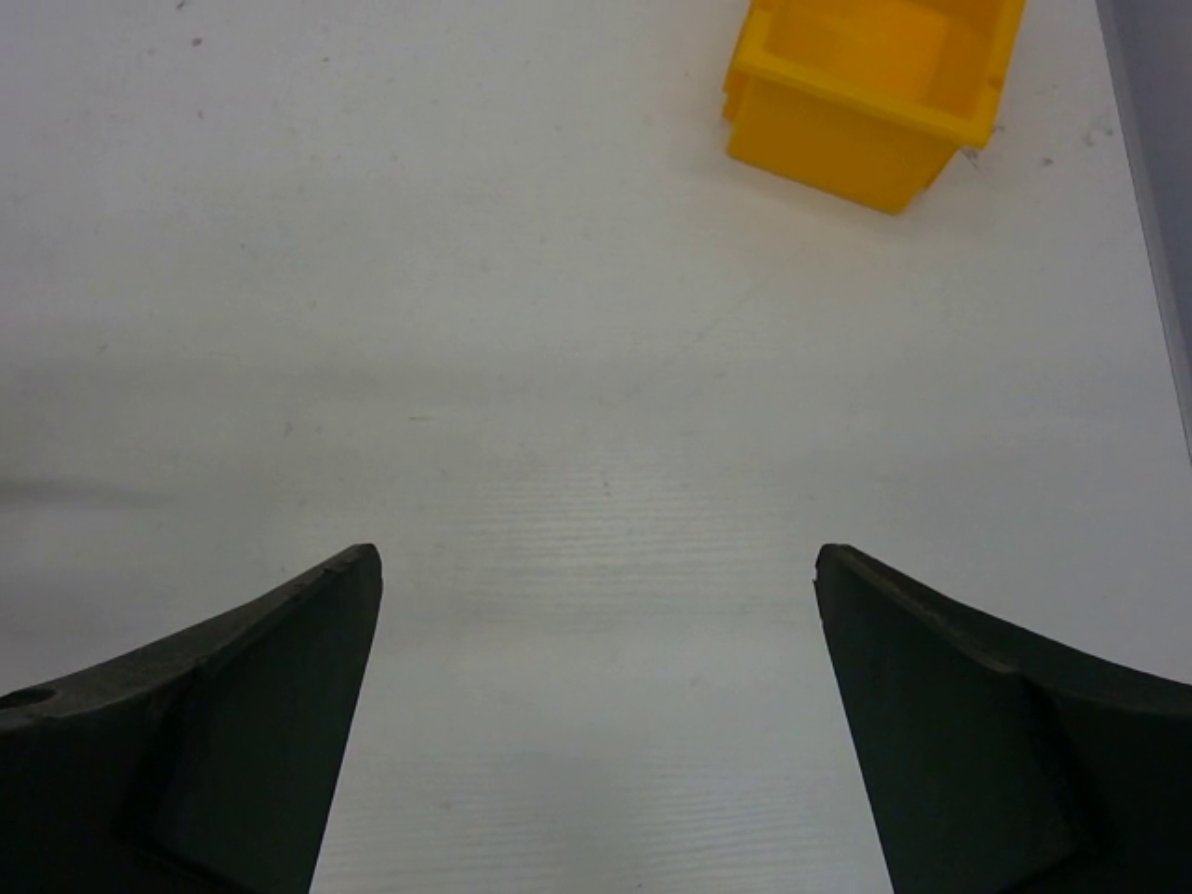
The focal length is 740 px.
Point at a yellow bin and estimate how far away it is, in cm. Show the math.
Position in the image: (853, 101)
Opposite edges: (725, 106), (997, 106)
Size in pixels = 997 - 725 = 272 px
Real size ≈ 13.2 cm
Distance from the camera = focal length * real size / size in pixels = 740 * 13.2 / 272 = 35.9 cm
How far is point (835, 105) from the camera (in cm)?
33.9
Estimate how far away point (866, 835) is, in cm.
31.8
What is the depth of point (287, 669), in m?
0.104
